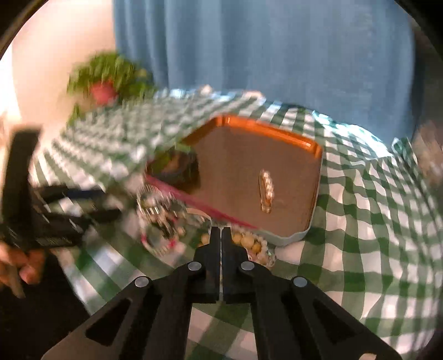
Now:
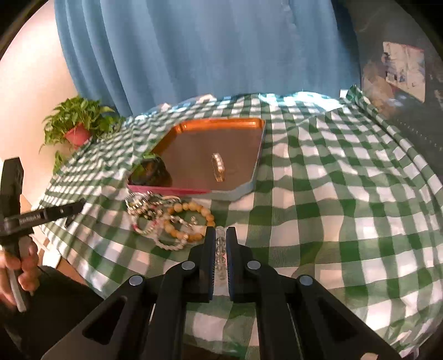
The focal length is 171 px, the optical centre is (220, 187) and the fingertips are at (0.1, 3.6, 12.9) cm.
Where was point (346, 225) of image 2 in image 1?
[378, 302]
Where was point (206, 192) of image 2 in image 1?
[250, 226]
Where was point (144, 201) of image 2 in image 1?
[162, 206]
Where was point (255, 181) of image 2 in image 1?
[309, 227]
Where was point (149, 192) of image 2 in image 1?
[170, 195]
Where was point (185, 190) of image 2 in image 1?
[222, 213]
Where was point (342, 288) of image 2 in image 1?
out of view
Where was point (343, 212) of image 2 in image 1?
[382, 290]
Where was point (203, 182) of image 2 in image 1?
[245, 206]
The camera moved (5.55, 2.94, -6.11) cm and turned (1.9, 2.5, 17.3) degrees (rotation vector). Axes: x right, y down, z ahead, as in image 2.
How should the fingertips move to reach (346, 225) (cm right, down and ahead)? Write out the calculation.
In image 1: (378, 302)
Lens distortion: too large to triangulate
Depth ≈ 15.7 cm
Right of the camera ≈ 14.8 cm
Down from the camera ≈ 4.5 cm
From the fingertips = (right, down, depth) - fingertips = (14.8, 4.5, 15.7) - (0.1, 3.6, 12.9) = (14.7, 0.9, 2.8) cm
If I closed now, would that point be between the fingertips? no
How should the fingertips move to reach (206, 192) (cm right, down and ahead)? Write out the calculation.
In image 1: (250, 226)
Lens distortion: small
Without the rotation = (250, 226) rotated by (-1.9, -2.5, -17.3) degrees = (254, 222)
Disparity in x = 254 - 206 = 48 px
Pixels from centre = 254 - 220 = 34 px
Depth = (focal length · move right - pixels from centre · move ahead) / disparity = (171 · 5.55 - 34 · (-6.11)) / 48 = (949.05 - (-207.74)) / 48 = 1156.79 / 48 = 24.1 cm
Right of the camera = (x - centre x) · depth / focal length = (206 - 220) · 24.1 / 171 = -2.0 cm
Down from the camera = (y - centre y) · depth / focal length = (192 - 187) · 24.1 / 171 = 0.7 cm
From the fingertips = (right, down, depth) - fingertips = (-2.0, 0.7, 24.1) - (0.1, 3.6, 12.9) = (-2.1, -2.9, 11.2) cm
If I closed now, would that point be between the fingertips? no
